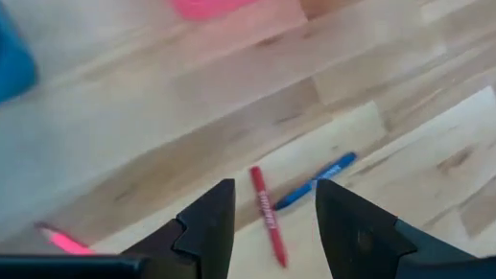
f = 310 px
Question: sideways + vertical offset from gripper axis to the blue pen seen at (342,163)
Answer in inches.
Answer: right: 3 inches, down: 2 inches

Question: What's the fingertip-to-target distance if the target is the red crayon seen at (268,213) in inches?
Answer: 6 inches

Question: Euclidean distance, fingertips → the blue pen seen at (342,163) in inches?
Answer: 7 inches

